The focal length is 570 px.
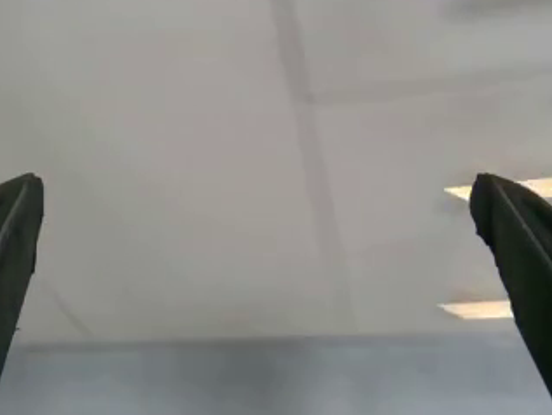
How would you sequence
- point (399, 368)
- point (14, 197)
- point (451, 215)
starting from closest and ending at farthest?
point (14, 197) < point (451, 215) < point (399, 368)

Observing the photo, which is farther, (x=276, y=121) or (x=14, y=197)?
(x=276, y=121)

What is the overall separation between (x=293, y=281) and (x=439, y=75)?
1.088ft

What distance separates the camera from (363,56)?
479 mm

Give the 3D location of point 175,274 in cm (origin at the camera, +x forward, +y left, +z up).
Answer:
(72.4, 13.1, -8.5)

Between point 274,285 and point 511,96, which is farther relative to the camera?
point 274,285

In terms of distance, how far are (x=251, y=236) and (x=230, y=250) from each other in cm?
3.8

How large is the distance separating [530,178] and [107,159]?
1.374 feet

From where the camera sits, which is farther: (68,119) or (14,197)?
(68,119)

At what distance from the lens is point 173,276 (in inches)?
28.65

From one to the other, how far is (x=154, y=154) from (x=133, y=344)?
0.423m

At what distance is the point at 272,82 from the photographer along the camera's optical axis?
49.8cm

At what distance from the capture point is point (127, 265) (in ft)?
2.328

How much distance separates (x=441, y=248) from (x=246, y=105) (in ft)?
0.974

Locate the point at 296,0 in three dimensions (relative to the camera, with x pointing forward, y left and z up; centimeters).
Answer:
(44.0, -1.5, 15.9)

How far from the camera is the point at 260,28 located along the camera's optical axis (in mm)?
457

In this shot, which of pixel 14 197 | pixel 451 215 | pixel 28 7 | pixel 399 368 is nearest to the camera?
pixel 14 197

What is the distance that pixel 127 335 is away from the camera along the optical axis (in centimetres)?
85.0

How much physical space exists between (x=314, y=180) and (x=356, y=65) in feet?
0.464

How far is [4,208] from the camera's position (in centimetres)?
10.3

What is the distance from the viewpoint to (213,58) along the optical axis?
47.9 centimetres

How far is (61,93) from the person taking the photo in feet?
1.658

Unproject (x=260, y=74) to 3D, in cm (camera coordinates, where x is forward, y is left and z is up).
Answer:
(49.0, 1.5, 11.5)
